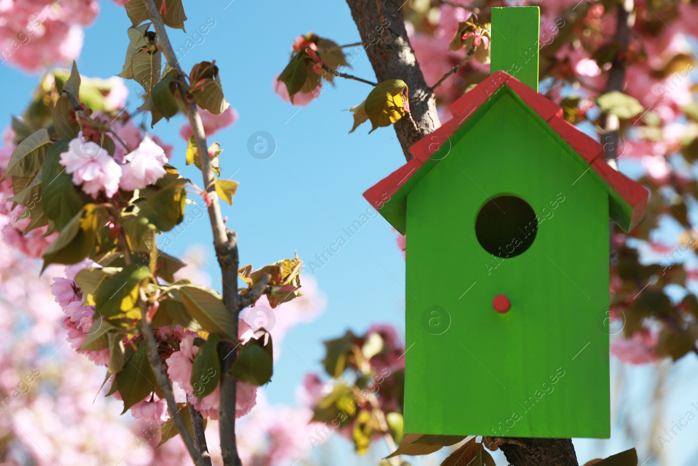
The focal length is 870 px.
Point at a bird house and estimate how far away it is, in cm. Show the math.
Position in the image: (507, 258)
Edges: (507, 433), (510, 10)
Size in pixels = √((510 - 507)² + (433 - 10)²) = 423 px
Physical size ≈ 22.9 cm
Depth = focal length · physical size / size in pixels = 870 · 22.9 / 423 = 47.1 cm
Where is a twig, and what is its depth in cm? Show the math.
Position in the image: (347, 75)
Edges: (323, 67), (377, 85)
Size in pixels = √((377 - 323)² + (85 - 67)²) = 57 px
Physical size ≈ 3.7 cm
Depth = focal length · physical size / size in pixels = 870 · 3.7 / 57 = 56.5 cm
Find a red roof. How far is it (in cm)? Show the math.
Position in the image: (552, 115)
Edges: (370, 188), (646, 190)
Size in pixels = √((646 - 370)² + (190 - 188)²) = 276 px
Physical size ≈ 15.3 cm
Depth = focal length · physical size / size in pixels = 870 · 15.3 / 276 = 48.2 cm
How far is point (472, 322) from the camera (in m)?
0.47
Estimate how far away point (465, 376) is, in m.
0.46
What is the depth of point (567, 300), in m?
0.46
